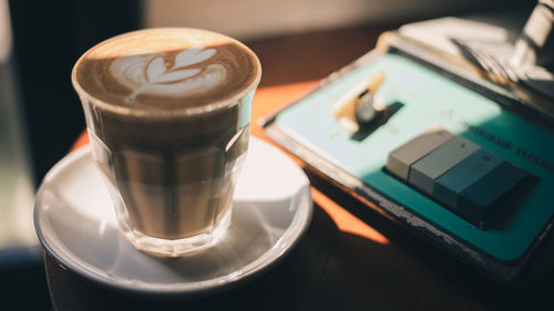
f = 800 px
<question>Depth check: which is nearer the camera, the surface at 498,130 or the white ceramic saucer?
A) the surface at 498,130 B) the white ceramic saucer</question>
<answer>B) the white ceramic saucer</answer>
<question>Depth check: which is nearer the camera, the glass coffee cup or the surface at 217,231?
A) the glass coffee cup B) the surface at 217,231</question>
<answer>A) the glass coffee cup</answer>
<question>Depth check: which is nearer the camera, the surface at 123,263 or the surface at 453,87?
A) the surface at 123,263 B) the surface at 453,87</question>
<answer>A) the surface at 123,263</answer>
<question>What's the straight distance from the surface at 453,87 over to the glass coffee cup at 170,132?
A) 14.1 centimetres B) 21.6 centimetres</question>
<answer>B) 21.6 centimetres</answer>
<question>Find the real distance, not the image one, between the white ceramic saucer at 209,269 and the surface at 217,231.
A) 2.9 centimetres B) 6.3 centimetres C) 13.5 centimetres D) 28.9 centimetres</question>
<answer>A) 2.9 centimetres</answer>
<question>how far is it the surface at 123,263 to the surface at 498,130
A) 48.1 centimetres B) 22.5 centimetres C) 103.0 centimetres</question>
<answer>B) 22.5 centimetres</answer>
